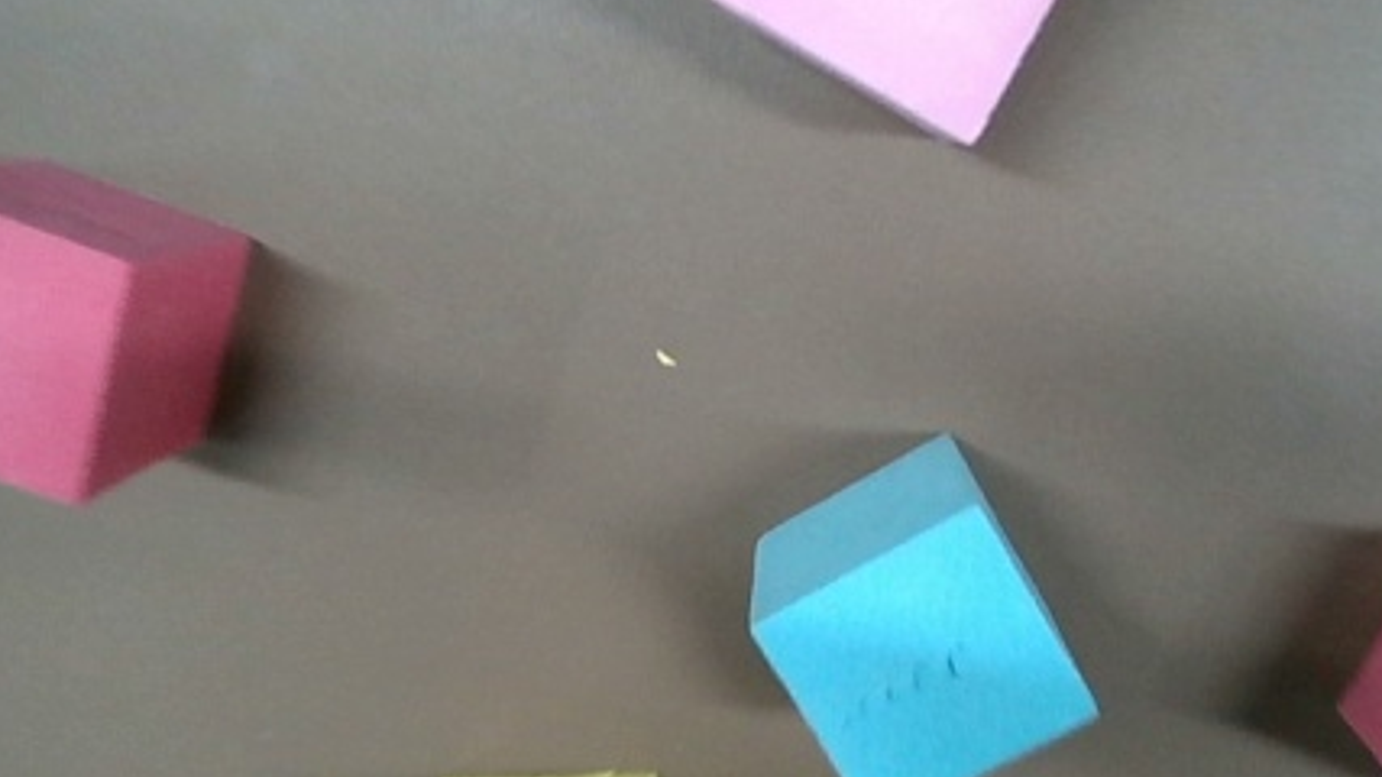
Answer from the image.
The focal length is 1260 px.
### Is the light blue block seen at x=907, y=632 less or more of a hazard to an arm working on the right side of the view than to one on the left?
A. more B. less
A.

### Reading the photo right to left like a line of Arabic text, do you come to the light blue block seen at x=907, y=632 before or after the photo's centre?
A. before B. after
A.

